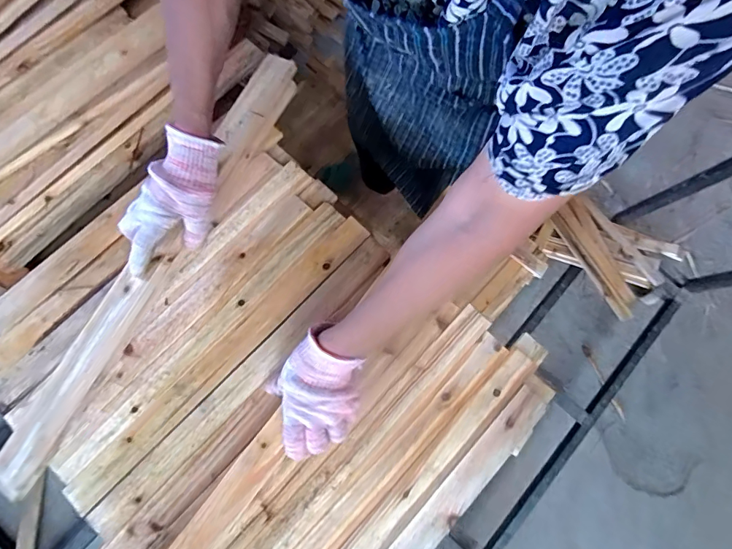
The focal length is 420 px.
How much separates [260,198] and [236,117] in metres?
0.115

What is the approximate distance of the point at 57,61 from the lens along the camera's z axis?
58.9 centimetres

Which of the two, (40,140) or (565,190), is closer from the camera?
(565,190)

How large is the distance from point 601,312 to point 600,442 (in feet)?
1.858

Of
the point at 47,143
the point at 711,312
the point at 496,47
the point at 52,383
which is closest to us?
the point at 496,47

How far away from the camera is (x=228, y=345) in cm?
57.8

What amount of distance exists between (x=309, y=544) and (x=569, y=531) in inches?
67.00

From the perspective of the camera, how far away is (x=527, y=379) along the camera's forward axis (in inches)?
22.30

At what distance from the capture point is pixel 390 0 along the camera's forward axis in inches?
13.80

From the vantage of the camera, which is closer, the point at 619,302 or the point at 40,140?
the point at 40,140

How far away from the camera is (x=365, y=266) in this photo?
60.0cm

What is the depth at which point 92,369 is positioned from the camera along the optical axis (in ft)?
1.621

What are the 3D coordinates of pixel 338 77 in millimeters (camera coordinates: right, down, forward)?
(-92, -669, 1448)

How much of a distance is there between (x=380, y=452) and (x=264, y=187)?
401 mm

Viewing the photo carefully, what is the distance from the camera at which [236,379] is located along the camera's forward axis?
56.8 centimetres

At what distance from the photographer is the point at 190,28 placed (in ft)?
1.386

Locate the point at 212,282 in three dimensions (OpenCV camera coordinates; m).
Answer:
(-0.211, 0.011, 0.596)

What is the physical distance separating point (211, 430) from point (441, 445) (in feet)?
0.969

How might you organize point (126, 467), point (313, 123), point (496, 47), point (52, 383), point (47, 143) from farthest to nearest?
point (313, 123), point (47, 143), point (126, 467), point (52, 383), point (496, 47)

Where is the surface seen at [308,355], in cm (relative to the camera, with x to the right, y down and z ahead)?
(-6.2, 8.8, 46.8)

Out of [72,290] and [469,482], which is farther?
[72,290]

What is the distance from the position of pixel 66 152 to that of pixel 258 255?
12.21 inches

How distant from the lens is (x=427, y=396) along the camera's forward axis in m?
0.560
